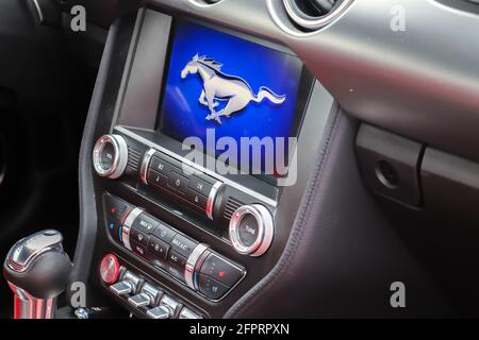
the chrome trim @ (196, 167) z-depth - 1158 millimetres
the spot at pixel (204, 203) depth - 1135 millimetres
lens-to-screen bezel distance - 1056 millimetres
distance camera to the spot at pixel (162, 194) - 1208 millimetres
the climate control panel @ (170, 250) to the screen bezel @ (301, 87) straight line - 245 millimetres
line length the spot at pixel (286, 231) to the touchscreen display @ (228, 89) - 163 millimetres
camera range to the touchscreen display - 1122 millimetres
